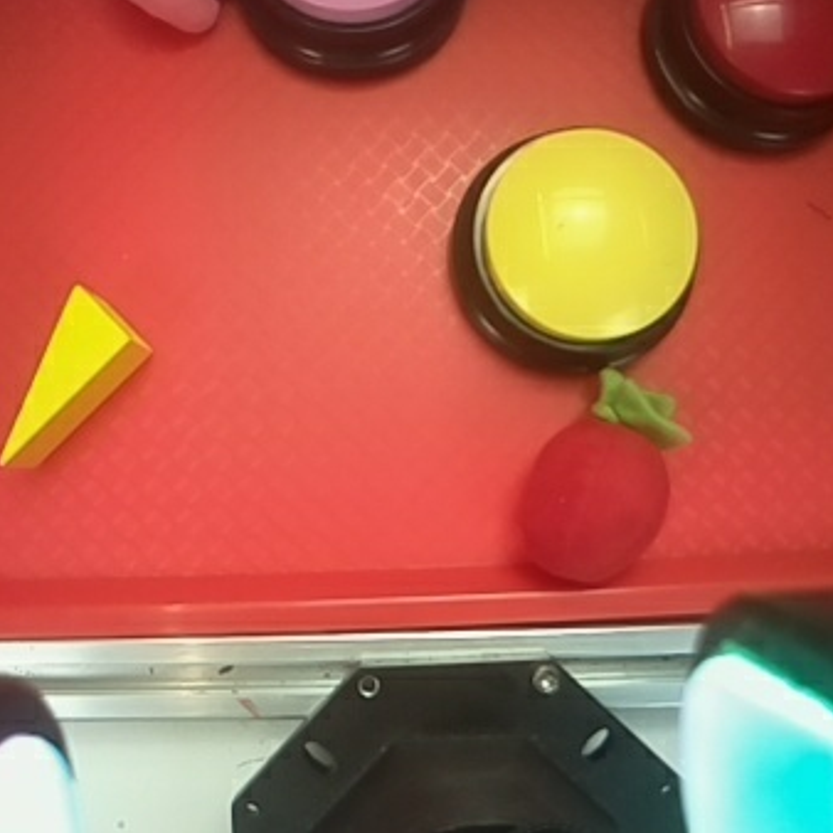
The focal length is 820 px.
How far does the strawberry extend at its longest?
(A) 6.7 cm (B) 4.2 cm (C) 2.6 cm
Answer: A
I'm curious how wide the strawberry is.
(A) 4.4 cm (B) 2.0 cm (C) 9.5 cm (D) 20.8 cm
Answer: A
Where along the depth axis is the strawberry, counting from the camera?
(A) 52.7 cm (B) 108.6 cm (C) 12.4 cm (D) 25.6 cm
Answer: D
